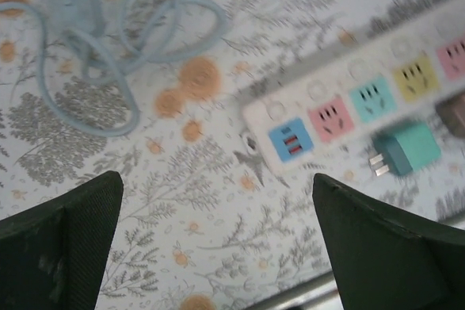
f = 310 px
<question>To make the centring error on the power strip near <412, 67> worse, should the camera be rotated right or left?</question>
<answer>left</answer>
<question>If the photo is rotated 90 degrees clockwise, which ends up farther right: the power strip near <412, 67> or the teal plug near <407, 147>?</question>
<answer>the power strip</answer>
